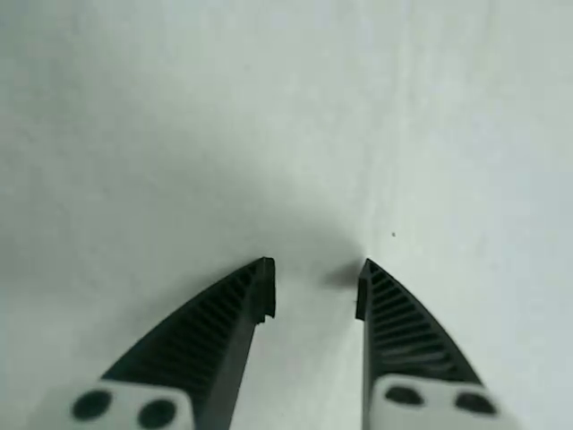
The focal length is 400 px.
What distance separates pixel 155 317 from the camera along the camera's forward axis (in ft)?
0.393

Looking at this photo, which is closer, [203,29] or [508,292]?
[203,29]

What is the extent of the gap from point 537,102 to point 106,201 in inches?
5.09

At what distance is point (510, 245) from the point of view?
0.130m

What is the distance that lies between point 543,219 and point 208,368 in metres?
0.112

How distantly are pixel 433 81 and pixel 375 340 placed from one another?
75 mm

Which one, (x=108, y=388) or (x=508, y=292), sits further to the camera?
(x=508, y=292)

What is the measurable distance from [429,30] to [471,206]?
0.176 feet

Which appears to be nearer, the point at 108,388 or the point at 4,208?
the point at 108,388

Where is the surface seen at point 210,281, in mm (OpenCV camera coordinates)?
(-26, 20, 120)

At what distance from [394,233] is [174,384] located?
0.247ft

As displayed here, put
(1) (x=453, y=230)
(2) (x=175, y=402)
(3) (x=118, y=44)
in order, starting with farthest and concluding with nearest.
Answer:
(1) (x=453, y=230)
(3) (x=118, y=44)
(2) (x=175, y=402)

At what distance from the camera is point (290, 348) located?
0.128m

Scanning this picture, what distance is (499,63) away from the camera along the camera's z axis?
11.9 centimetres

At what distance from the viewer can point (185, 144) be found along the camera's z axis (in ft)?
0.366

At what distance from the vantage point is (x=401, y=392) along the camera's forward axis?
0.076 m

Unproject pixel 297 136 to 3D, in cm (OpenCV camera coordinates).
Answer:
(0.0, -2.2, 11.5)

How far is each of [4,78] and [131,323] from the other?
0.241 ft

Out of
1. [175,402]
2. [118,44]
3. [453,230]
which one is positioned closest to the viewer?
[175,402]

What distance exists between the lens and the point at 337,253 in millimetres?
123

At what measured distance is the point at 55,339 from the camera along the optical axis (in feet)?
0.384

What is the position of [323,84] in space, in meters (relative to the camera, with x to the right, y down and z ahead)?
(0.008, -0.037, 0.113)

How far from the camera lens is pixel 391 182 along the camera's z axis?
12.1 cm
